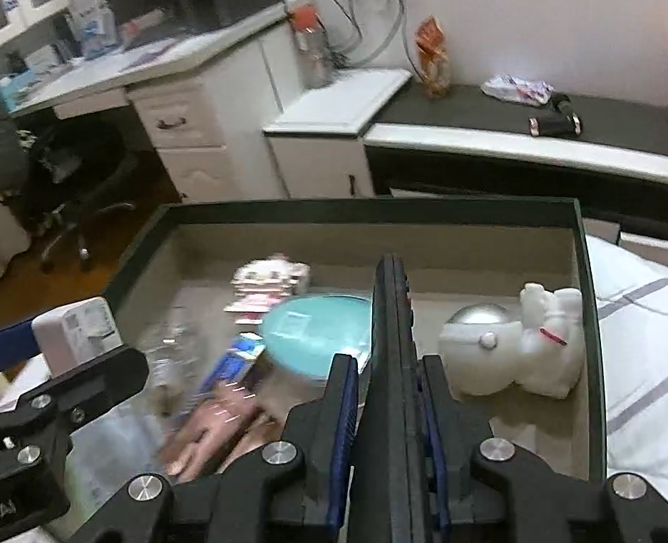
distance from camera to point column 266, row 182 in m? Roughly 1.25 metres.
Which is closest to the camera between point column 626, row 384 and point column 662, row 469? The closer one is point column 662, row 469.
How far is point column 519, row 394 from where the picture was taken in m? It's 0.20 metres away.
